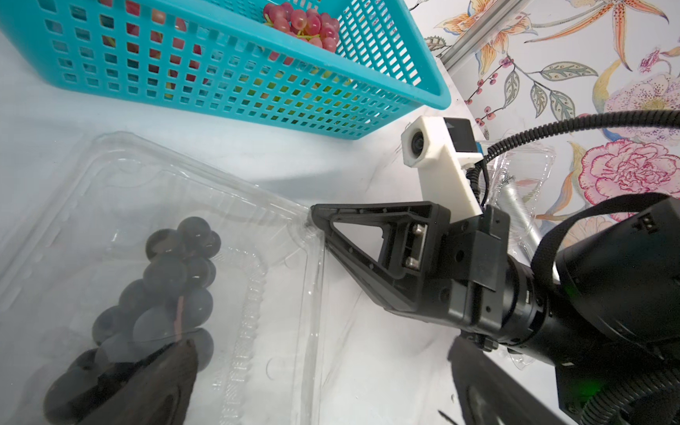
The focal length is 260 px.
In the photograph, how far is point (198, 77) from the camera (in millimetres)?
169

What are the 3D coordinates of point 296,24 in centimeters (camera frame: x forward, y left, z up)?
(28.8, 4.9, 19.7)

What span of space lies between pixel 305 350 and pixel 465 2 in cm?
68.9

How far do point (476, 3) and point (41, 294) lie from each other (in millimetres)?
782

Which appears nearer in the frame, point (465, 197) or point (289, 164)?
point (465, 197)

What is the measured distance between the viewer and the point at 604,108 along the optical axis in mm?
525

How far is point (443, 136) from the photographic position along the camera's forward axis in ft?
0.594

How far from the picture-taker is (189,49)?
0.146 m

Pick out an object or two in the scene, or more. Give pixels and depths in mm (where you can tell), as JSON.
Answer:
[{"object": "teal basket", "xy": [236, 99], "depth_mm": 200}, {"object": "clear clamshell container", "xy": [73, 205]}]

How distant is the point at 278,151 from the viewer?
24.9cm

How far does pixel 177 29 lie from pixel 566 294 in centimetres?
25.9

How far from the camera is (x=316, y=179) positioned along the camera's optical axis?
0.263 m

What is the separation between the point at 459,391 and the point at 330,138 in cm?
25.4

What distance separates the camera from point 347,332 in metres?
0.217

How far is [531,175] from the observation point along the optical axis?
619 mm

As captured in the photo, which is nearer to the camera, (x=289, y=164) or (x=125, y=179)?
(x=125, y=179)

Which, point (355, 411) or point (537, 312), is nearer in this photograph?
point (537, 312)

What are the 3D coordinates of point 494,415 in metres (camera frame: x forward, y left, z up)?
(0.078, -0.043, -0.053)
